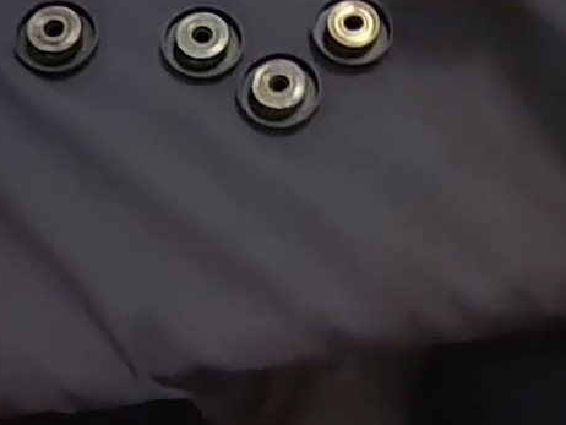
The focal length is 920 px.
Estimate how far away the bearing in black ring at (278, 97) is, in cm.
37.3
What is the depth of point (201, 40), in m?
0.378
